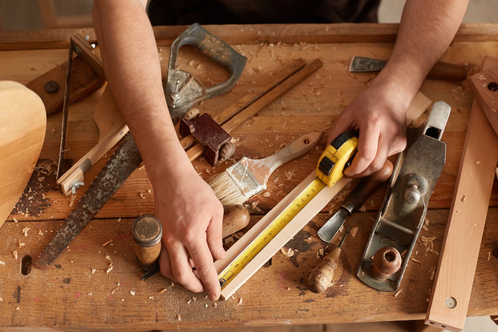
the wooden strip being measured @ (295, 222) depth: 35.9 inches.
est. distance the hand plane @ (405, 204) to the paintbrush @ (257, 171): 8.7 inches.
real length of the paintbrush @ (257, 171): 7.1 inches.
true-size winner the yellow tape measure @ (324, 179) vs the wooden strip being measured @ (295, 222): The wooden strip being measured.
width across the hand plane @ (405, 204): 2.5 inches.
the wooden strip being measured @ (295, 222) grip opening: 1.9 inches.
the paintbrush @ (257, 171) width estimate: 2.1 inches.
